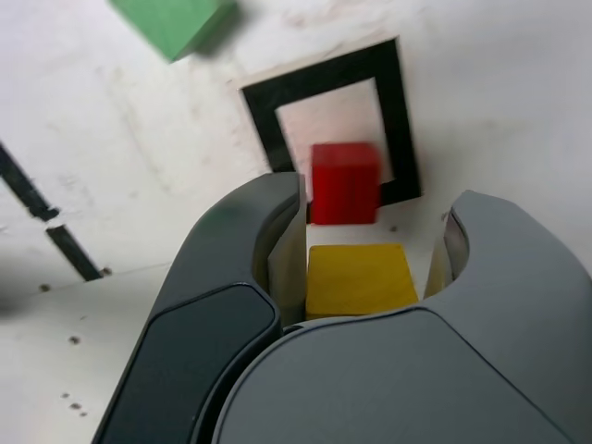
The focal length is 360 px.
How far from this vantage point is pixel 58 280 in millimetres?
307

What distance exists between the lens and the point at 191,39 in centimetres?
17.2

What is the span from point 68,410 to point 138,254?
0.26 meters

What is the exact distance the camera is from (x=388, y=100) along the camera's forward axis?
0.724ft

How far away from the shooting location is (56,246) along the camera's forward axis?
0.29m

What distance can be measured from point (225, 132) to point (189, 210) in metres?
0.07

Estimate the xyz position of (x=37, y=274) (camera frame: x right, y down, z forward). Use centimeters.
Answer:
(-21.8, 4.4, 30.4)

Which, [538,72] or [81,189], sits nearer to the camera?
[538,72]

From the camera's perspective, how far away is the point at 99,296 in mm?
315

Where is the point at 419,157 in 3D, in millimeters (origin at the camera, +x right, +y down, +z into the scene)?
(84, -43, 240)

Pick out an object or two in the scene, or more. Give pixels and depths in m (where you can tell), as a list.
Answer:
- red cube (344, 181): 0.208 m
- yellow cube (359, 277)
- green cube (174, 20): 0.167 m

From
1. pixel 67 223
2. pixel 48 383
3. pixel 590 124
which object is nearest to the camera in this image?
pixel 590 124

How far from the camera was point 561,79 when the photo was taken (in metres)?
0.21

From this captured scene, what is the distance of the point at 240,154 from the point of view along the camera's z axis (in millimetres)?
243

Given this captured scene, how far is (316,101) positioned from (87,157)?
16.2cm

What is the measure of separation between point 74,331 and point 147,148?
0.21 meters

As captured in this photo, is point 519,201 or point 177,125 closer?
point 177,125

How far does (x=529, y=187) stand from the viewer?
0.25m
